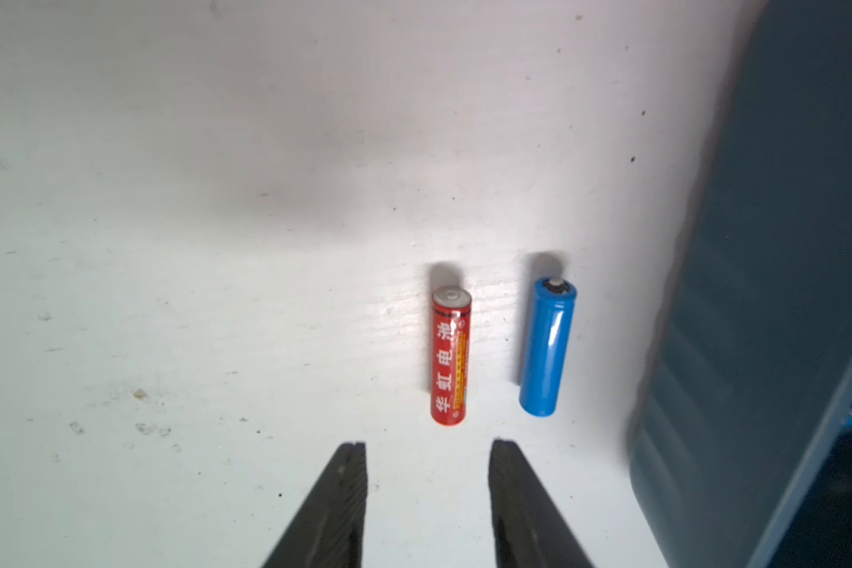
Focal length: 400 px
**Question:** left or right to line up w/ the blue cylindrical battery at (554, 295)? Return JSON.
**Answer:** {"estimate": "right"}

**Question:** Calculate the tool-frame translation, excluding approach, that aligns the gripper with the red battery at (451, 297). Give it in centimeters. Return JSON. Positive means right and up.
**Answer:** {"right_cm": 0.6, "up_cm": 1.3}

**Question:** Teleop check — nudging the hand 3 cm forward, would it still be short of the blue cylindrical battery at (554, 295)? Return JSON.
**Answer:** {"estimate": true}

**Question:** How far away along the pointing direction is the red battery at (451, 297) from the gripper fingertips? Give it in centimeters. Return JSON.
**Answer:** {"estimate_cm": 4.4}

